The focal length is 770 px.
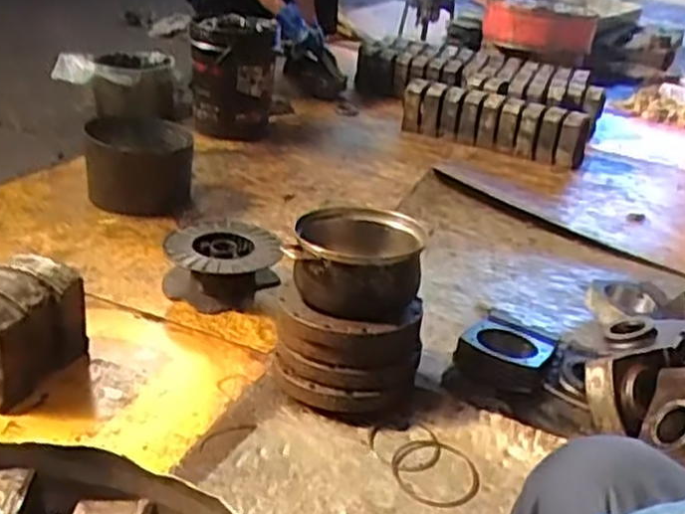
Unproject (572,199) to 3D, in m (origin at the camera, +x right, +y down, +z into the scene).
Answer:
(0.769, -0.193, 2.569)

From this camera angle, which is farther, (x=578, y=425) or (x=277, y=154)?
(x=277, y=154)

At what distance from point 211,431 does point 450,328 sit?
61.3 cm

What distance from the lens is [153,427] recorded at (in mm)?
1334

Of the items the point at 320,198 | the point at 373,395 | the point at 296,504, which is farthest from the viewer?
the point at 320,198

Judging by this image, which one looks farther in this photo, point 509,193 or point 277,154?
point 277,154

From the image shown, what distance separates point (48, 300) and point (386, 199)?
119.8 cm

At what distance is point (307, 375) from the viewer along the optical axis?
1.32m

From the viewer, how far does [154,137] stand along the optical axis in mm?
2324

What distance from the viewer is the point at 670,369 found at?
134.4 centimetres

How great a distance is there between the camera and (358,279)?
1.27m

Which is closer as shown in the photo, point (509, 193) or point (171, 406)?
point (171, 406)

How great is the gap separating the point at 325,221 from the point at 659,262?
1.23m

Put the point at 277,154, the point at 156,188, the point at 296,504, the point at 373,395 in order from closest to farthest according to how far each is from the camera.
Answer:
the point at 296,504 < the point at 373,395 < the point at 156,188 < the point at 277,154

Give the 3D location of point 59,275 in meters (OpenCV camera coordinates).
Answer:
(-0.521, 0.035, 1.421)

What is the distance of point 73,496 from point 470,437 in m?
0.79

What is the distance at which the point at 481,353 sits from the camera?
146.3 centimetres

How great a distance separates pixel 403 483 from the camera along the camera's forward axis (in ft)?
4.00

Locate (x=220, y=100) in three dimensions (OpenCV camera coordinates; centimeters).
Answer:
(-44.3, -56.8, 281.1)

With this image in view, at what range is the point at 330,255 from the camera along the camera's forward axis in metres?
1.26

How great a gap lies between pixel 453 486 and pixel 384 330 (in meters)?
0.27

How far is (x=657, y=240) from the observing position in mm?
2316

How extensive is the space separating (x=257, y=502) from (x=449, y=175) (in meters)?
1.44
